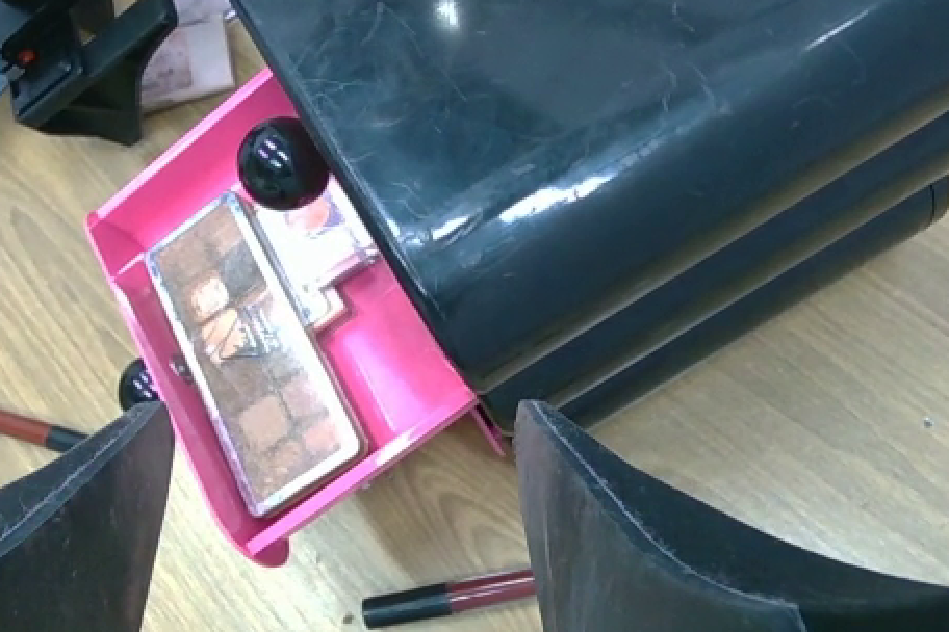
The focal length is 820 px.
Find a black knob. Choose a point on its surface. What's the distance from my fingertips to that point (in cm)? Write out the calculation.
Where the fingertips would meet: pixel (340, 422), depth ≈ 14.9 cm
Black knob: pixel (279, 159), depth ≈ 25.7 cm
Ahead = object depth − fingertip depth = 25.7 − 14.9 = 10.8 cm
Right of the fingertips ≈ -2.4 cm
Down from the fingertips ≈ -6.8 cm
Distance = √(ahead² + right² + down²) = √(10.8² + (-2.4)² + (-6.8)²) = 13.0 cm
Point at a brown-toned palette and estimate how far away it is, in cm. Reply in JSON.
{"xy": [254, 362], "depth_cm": 31.9}
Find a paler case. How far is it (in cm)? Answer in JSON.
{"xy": [315, 248], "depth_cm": 33.0}
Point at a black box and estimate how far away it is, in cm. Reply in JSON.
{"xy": [639, 61], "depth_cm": 20.5}
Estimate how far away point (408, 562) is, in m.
0.361
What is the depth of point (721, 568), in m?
0.074
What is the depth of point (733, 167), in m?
0.203
